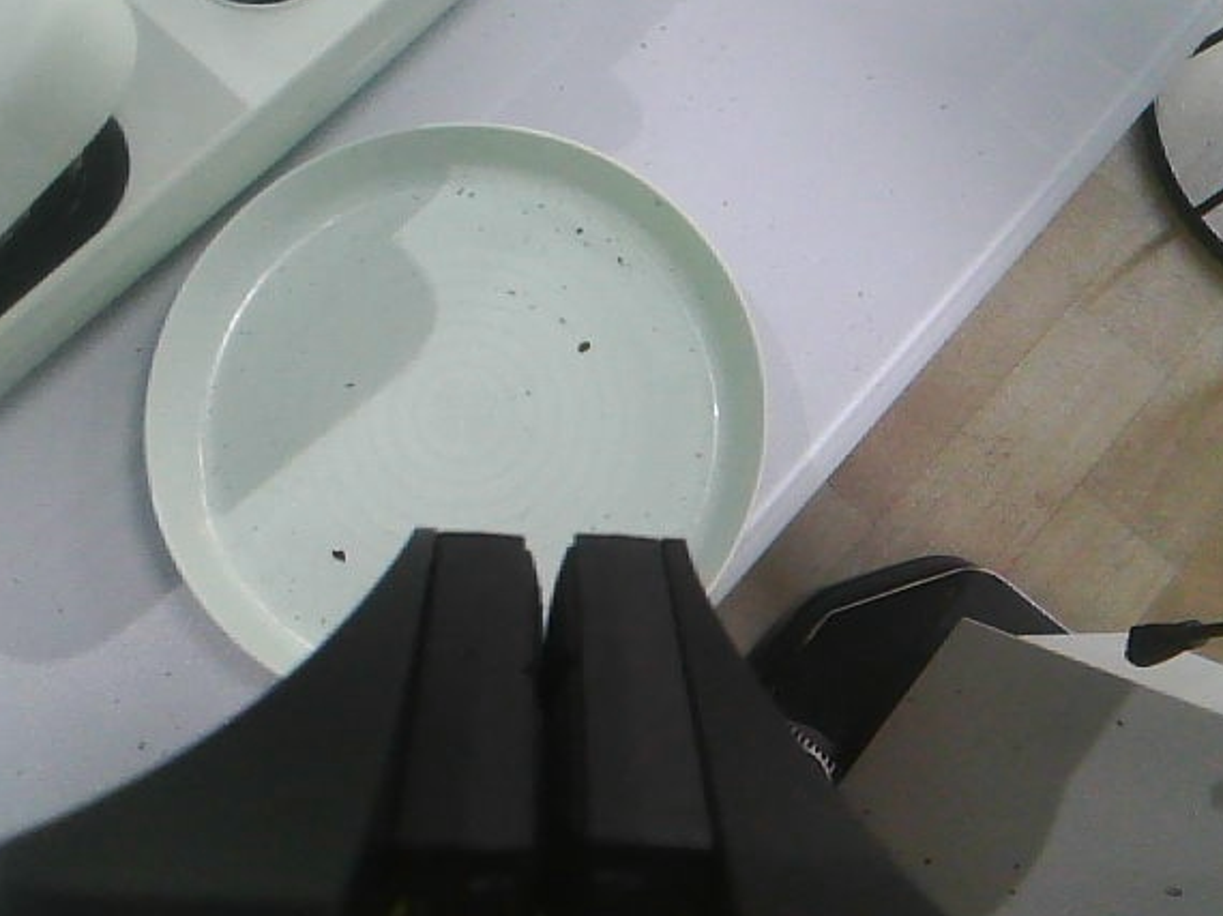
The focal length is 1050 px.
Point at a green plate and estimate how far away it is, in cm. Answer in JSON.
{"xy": [460, 329], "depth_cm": 33.6}
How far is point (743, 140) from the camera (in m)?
0.362
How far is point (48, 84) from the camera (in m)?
0.236
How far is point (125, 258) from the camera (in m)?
0.300
